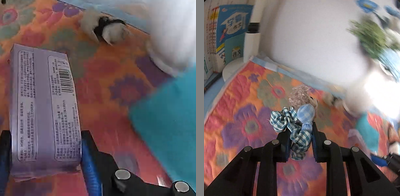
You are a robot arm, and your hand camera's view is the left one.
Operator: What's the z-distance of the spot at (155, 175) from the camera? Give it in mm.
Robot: About 152 millimeters.
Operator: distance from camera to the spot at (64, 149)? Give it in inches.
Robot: About 4.2 inches.
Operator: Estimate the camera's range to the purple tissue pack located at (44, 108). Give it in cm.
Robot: About 11.3 centimeters.
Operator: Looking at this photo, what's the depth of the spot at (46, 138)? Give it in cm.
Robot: About 10.6 centimeters.
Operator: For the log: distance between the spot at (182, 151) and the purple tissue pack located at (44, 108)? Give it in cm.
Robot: About 12.2 centimeters.
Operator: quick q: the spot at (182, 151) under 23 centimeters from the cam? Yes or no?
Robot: Yes.
